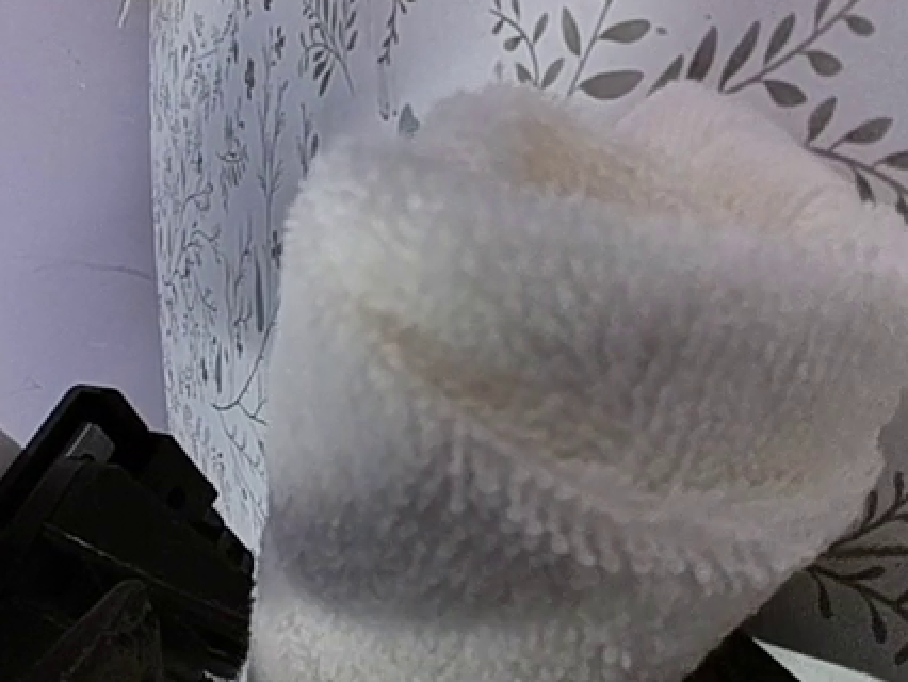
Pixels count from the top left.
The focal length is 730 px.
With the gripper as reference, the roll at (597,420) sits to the right.
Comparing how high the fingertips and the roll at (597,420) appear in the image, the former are lower.
